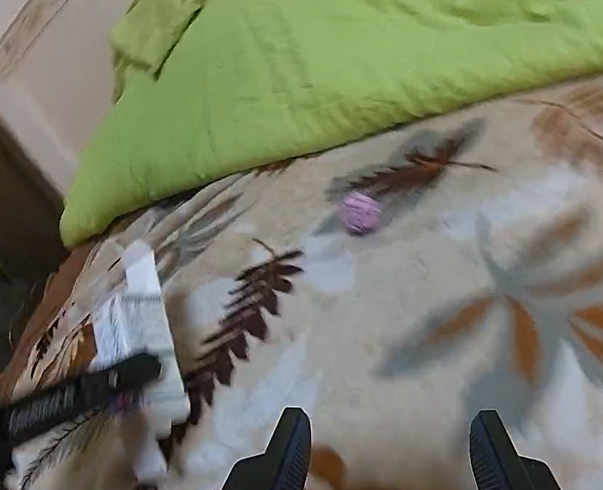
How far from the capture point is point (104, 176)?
1.990 feet

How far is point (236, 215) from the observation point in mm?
476

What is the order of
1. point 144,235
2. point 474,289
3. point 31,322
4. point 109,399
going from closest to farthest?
point 109,399 < point 474,289 < point 144,235 < point 31,322

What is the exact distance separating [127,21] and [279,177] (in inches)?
17.80

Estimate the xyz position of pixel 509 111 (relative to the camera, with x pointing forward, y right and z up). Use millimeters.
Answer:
(354, 177, 123)

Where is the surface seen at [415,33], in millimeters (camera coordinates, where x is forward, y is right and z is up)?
(434, 111, 232)

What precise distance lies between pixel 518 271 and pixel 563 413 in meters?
0.090

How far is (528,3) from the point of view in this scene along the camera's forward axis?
1.213 feet

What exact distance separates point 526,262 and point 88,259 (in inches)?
25.11

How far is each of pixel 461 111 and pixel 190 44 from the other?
36.5 cm

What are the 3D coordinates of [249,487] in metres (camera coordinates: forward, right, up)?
(0.085, -0.013, -0.051)

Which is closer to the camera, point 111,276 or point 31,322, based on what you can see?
point 111,276

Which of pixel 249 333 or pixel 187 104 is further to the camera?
pixel 187 104

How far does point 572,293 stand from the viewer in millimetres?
192

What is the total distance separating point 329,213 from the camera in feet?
1.230

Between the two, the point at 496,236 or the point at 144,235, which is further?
the point at 144,235

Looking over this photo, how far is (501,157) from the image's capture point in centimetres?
30.9

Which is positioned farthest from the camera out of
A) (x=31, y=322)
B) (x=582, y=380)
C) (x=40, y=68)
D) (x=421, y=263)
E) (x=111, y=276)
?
(x=40, y=68)

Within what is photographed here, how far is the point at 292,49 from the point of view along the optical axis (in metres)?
0.472

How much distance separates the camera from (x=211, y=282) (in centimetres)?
35.9

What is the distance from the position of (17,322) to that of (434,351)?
104.8cm

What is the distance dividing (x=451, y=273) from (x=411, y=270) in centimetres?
2.8

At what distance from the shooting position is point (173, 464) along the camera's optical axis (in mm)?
248
